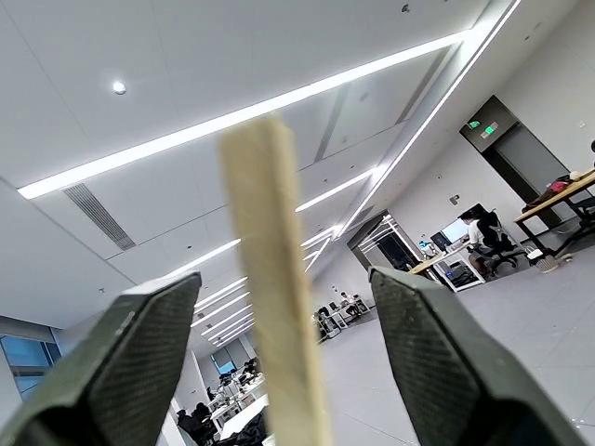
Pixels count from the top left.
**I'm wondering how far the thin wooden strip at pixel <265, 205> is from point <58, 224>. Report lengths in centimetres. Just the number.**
274.0

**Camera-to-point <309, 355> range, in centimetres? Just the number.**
10.7

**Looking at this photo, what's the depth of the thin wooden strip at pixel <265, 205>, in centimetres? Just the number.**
10.4

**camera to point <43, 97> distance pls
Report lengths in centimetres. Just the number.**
143.0

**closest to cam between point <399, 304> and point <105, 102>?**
point <399, 304>

